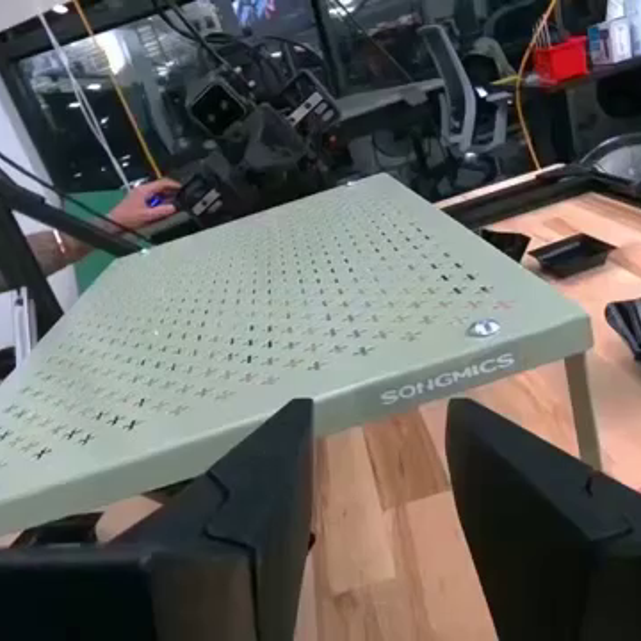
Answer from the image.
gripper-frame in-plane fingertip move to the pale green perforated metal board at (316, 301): 0.7 inches left; 0.8 inches down.
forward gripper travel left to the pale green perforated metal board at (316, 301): 5.2 inches.
